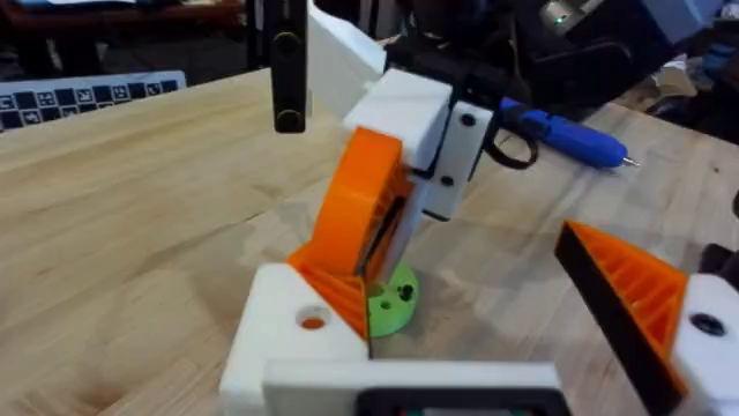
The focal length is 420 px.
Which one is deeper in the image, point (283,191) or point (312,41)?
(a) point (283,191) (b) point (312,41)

a

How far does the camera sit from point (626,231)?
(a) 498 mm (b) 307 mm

a

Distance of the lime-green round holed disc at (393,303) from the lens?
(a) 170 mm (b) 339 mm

b

